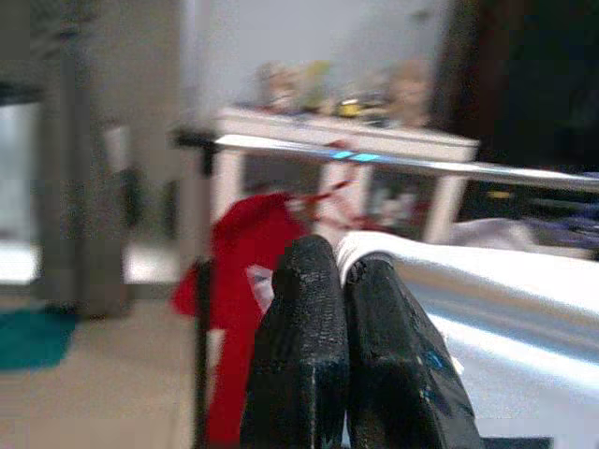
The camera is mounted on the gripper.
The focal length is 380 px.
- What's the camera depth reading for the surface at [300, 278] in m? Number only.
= 0.072
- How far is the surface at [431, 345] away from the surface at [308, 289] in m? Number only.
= 0.023
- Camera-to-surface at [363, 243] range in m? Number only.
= 0.095
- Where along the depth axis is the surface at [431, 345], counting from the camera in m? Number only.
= 0.064
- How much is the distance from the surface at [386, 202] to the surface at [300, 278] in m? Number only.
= 1.035
